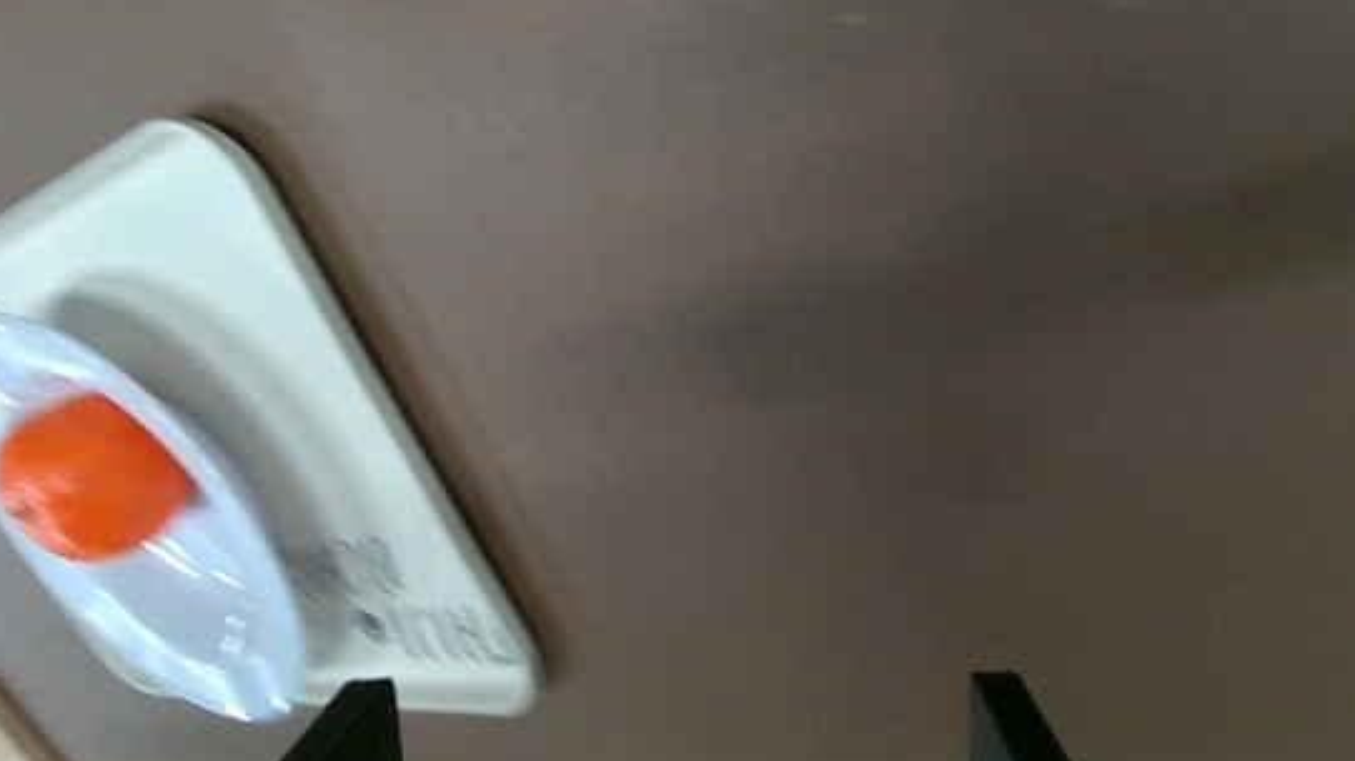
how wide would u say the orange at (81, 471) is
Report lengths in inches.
2.8 in
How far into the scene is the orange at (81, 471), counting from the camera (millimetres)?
408 mm
